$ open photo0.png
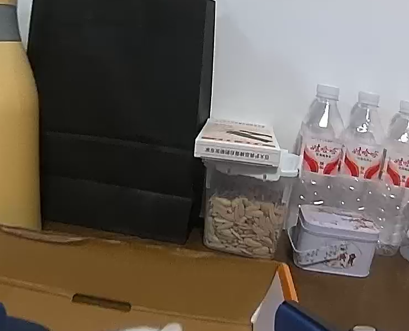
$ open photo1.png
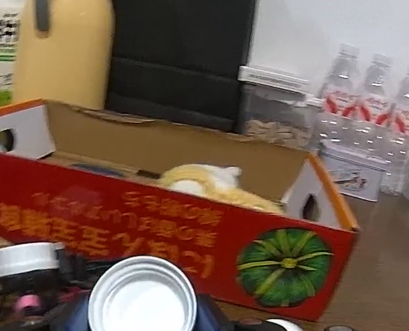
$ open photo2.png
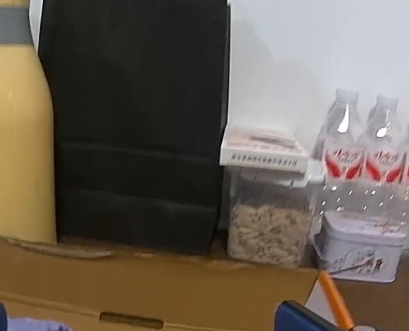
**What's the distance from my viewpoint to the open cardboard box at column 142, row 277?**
roughly 34.2 centimeters

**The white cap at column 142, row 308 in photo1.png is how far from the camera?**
roughly 13.6 centimeters

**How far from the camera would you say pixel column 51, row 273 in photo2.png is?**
roughly 34.6 centimeters

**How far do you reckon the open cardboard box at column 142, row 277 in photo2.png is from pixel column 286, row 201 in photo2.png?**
roughly 20.8 centimeters

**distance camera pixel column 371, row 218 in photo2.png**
roughly 52.0 centimeters

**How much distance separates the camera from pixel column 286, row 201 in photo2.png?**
roughly 47.5 centimeters

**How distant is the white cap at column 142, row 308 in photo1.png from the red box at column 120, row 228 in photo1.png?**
roughly 12.5 centimeters

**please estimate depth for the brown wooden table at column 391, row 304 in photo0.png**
roughly 43.1 centimeters

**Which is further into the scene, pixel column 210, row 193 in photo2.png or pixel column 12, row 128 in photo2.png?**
pixel column 210, row 193 in photo2.png

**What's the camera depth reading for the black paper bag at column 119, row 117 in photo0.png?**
roughly 51.9 centimeters

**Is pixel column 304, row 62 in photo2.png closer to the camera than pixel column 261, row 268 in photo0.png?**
no

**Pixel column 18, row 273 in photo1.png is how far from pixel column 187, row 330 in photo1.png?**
roughly 12.4 centimeters

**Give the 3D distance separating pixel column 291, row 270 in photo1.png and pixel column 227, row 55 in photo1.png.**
roughly 42.4 centimeters

